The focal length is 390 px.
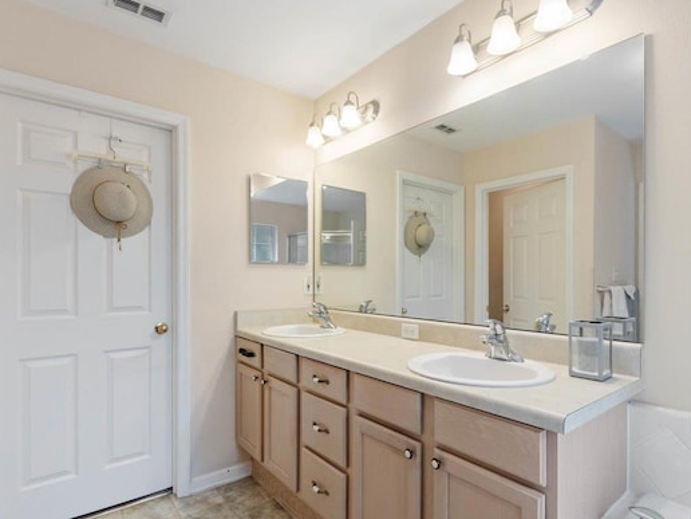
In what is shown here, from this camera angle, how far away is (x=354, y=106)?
89.9 inches

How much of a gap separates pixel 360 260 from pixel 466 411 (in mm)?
1403

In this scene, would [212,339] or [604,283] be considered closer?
[604,283]

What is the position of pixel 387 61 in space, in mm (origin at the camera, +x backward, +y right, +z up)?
(-2162, 236, 1087)

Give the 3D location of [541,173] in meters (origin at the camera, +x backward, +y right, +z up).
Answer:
(-1.47, 0.76, 0.33)

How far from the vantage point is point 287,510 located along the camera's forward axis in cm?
199

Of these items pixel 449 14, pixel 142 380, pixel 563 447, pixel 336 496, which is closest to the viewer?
pixel 563 447

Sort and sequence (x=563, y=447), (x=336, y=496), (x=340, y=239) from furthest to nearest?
(x=340, y=239) > (x=336, y=496) > (x=563, y=447)

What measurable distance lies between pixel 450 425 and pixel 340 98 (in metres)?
2.08

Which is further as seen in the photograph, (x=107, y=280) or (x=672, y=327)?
(x=107, y=280)

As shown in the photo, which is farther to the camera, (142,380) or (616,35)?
(142,380)

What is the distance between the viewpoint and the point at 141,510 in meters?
2.02

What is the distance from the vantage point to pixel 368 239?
233 centimetres

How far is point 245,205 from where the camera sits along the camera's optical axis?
2.43 meters

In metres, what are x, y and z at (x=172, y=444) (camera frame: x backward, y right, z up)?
(-2.20, -0.96, -1.03)

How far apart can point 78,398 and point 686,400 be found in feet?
8.15

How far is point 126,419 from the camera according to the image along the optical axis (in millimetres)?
2083

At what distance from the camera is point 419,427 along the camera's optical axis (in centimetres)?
120

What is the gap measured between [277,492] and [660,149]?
2.27 metres

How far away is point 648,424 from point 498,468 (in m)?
0.56

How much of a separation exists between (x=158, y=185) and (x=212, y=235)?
0.38 m

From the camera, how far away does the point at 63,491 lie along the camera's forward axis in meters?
1.92

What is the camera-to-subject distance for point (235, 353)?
2.36m
